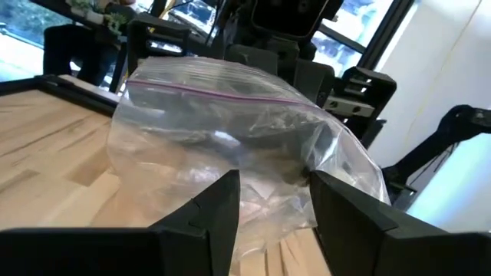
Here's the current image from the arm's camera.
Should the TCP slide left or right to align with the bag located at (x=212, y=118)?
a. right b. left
b
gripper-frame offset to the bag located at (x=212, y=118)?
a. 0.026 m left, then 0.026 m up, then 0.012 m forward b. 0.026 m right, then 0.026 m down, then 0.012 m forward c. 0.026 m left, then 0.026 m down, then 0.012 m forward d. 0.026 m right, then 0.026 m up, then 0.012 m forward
a
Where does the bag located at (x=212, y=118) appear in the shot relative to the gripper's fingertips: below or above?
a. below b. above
b
